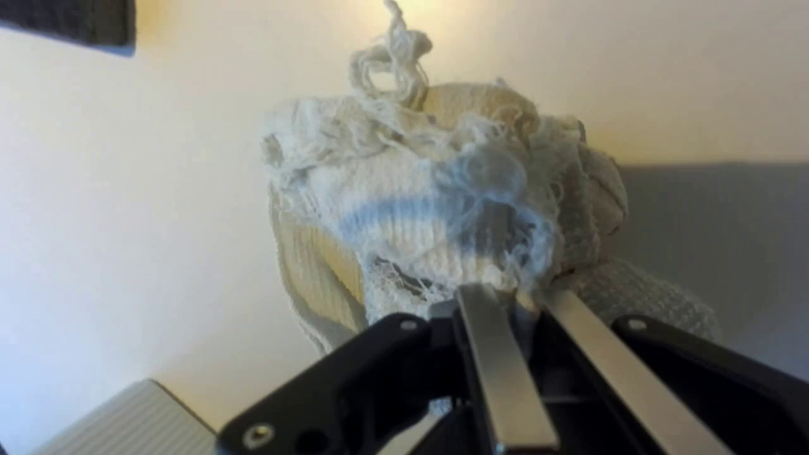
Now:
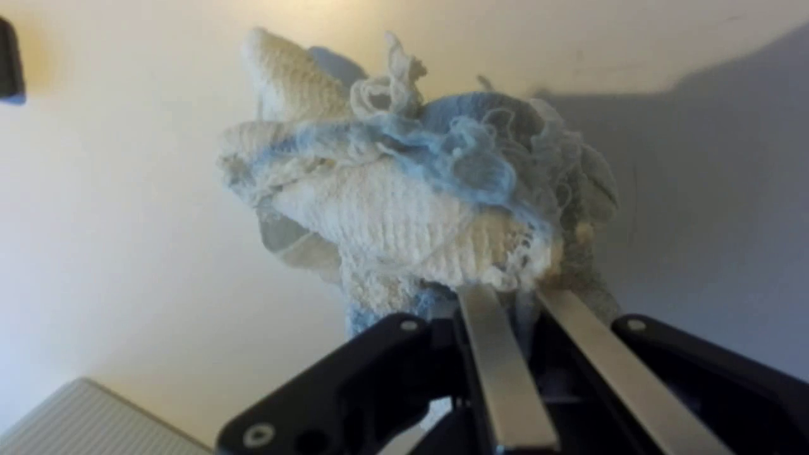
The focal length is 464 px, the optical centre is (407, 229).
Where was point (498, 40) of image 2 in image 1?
out of view
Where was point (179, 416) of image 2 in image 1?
hidden
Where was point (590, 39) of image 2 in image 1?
out of view
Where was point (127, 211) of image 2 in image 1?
[220, 179]
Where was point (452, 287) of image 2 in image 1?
moved
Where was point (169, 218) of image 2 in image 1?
[263, 190]
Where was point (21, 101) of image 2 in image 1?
[130, 53]
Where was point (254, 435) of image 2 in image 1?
on the gripper
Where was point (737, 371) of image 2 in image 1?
on the gripper
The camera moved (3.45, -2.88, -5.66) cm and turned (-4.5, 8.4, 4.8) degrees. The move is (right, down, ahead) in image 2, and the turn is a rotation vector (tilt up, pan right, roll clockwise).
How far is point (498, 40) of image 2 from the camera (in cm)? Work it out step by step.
Match in image 1: out of view, so can't triangulate
Estimated depth ≈ 25.5 cm
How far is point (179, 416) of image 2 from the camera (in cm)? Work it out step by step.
Match in image 1: hidden, so can't triangulate
Estimated depth ≈ 40.4 cm
